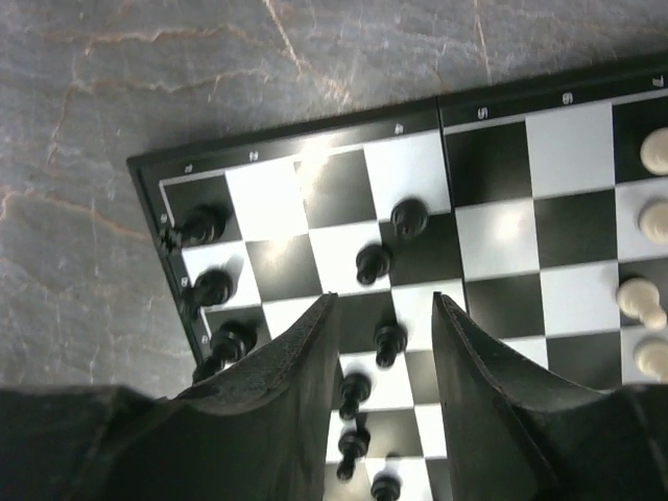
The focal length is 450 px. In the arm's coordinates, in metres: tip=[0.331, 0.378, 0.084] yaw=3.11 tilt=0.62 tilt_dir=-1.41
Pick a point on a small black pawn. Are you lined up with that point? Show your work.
Small black pawn: at (357, 381)
Spot straight below the gripper: (401, 260)
Gap right in the image ≈ -0.021 m
Gap up in the image ≈ -0.062 m
Image right, in the arm's axes = (cos(yaw), sin(yaw)) = (cos(3.11), sin(3.11)) = (-1.000, 0.032)
Image up, in the arm's axes = (-sin(yaw), cos(yaw)) = (-0.032, -1.000)
Move = gap right × image right + gap up × image up = -0.021 × (-1.000, 0.032) + (-0.062) × (-0.032, -1.000) = (0.023, 0.061) m
New position = tip + move = (0.331, 0.378) + (0.023, 0.061) = (0.354, 0.439) m
Distance to move = √(0.023² + 0.061²) = 0.065 m
Lined up (within 0.02 m)? 0.065 ≥ 0.02, so no
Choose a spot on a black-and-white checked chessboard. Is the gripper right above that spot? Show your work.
Black-and-white checked chessboard: at (526, 174)
Spot straight below the gripper: (401, 260)
Gap right in the image ≈ 0.050 m
Gap up in the image ≈ 0.038 m
Image right, in the arm's axes = (cos(yaw), sin(yaw)) = (cos(3.11), sin(3.11)) = (-1.000, 0.032)
Image up, in the arm's axes = (-sin(yaw), cos(yaw)) = (-0.032, -1.000)
Move = gap right × image right + gap up × image up = 0.050 × (-1.000, 0.032) + 0.038 × (-0.032, -1.000) = (-0.051, -0.036) m
New position = tip + move = (0.331, 0.378) + (-0.051, -0.036) = (0.280, 0.342) m
Distance to move = √((-0.051)² + (-0.036)²) = 0.062 m
Lined up (within 0.02 m)? 0.062 ≥ 0.02, so no
